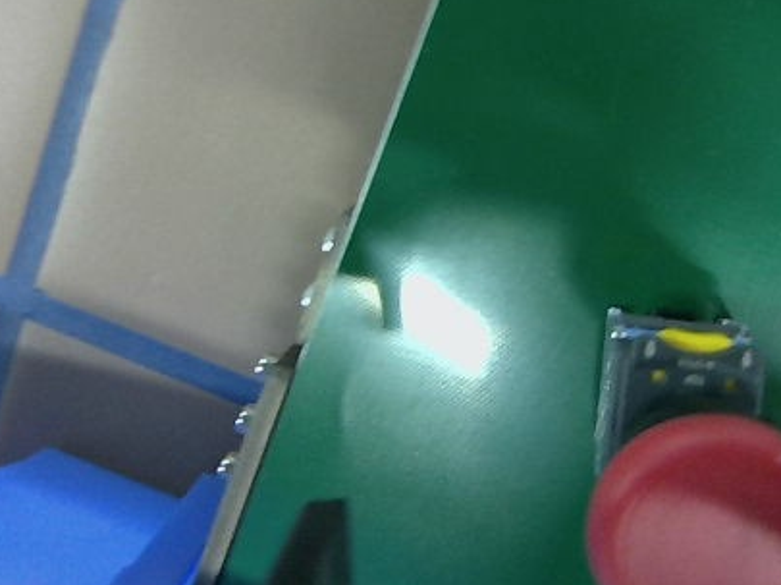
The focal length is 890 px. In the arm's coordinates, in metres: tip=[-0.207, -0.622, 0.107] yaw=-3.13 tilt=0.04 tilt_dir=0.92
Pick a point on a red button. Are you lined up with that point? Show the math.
Red button: at (712, 535)
Going straight down, the gripper lands at: (585, 529)
Offset right in the picture ≈ 0.021 m
Offset up in the picture ≈ 0.005 m
Picture right, in the arm's axes = (cos(yaw), sin(yaw)) = (cos(-3.13), sin(-3.13)) = (-1.000, -0.012)
Picture up, in the arm's axes = (-sin(yaw), cos(yaw)) = (0.012, -1.000)
Move = offset right * picture right + offset up * picture up = 0.021 * (-1.000, -0.012) + 0.005 * (0.012, -1.000) = (-0.021, -0.005) m
New position = tip + move = (-0.207, -0.622) + (-0.021, -0.005) = (-0.228, -0.627) m
Distance to move = sqrt((-0.021)^2 + (-0.005)^2) = 0.022 m
Lined up (within 0.02 m)? 0.022 >= 0.02, so no
